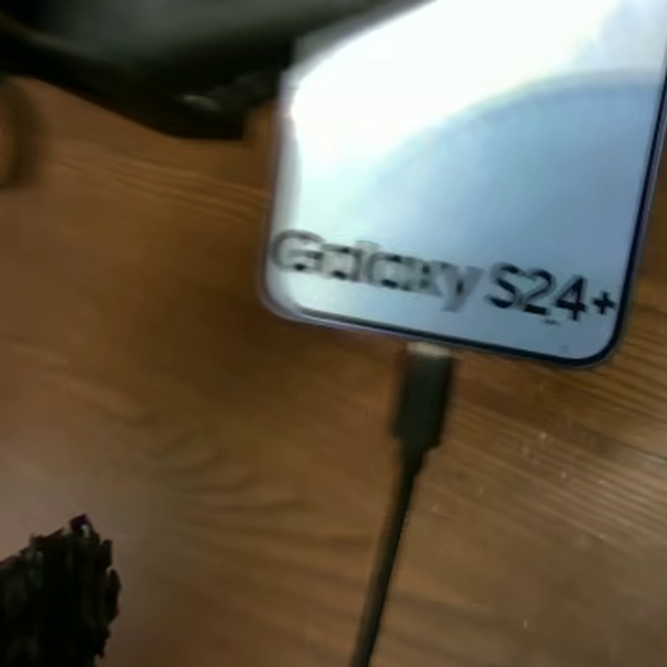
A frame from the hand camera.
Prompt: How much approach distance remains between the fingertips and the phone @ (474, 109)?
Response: The remaining forward travel before the fingers are even with the phone @ (474, 109) is 51 mm.

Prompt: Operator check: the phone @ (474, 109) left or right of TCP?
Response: The lateral correction needed for the phone @ (474, 109) is to the right.

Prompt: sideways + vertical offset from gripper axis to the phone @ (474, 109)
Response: To center the phone @ (474, 109) on the tool axis, the gripper moves 11 mm to the right and 62 mm up.

